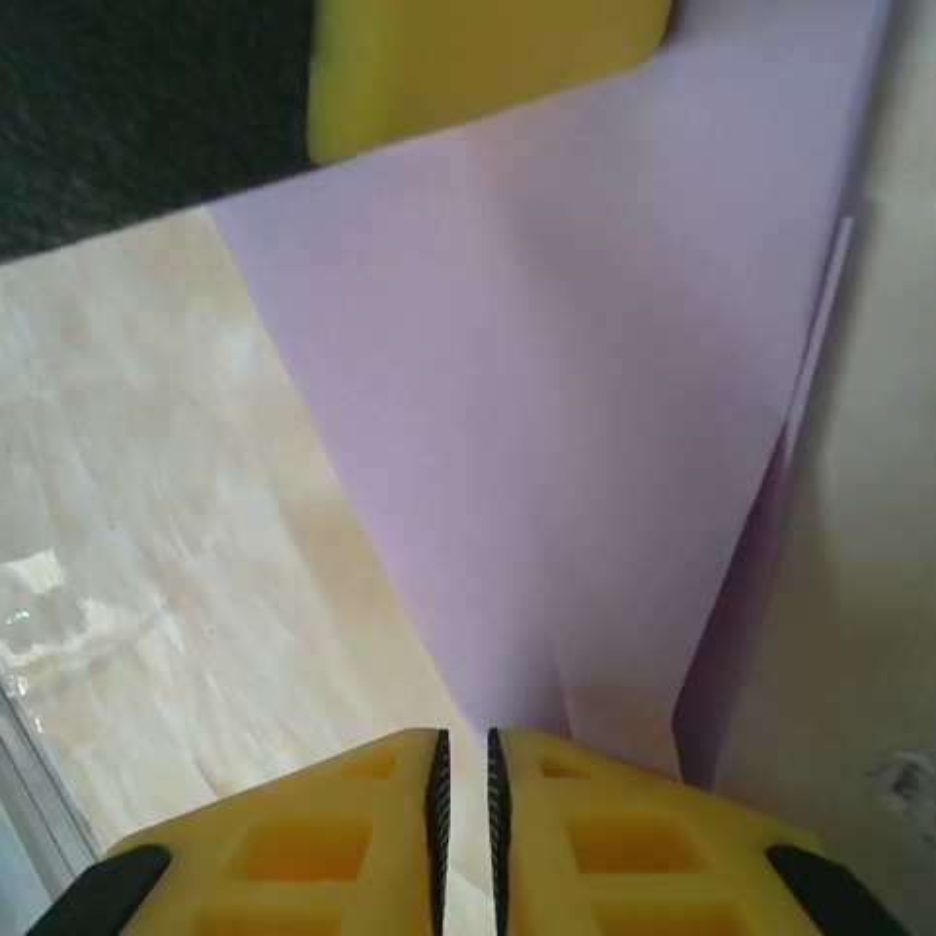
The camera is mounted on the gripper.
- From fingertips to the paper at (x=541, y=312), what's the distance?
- 5.5 centimetres
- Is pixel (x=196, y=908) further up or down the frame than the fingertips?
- down
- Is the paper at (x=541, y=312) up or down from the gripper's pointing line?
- up
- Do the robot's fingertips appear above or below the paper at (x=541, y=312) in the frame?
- below
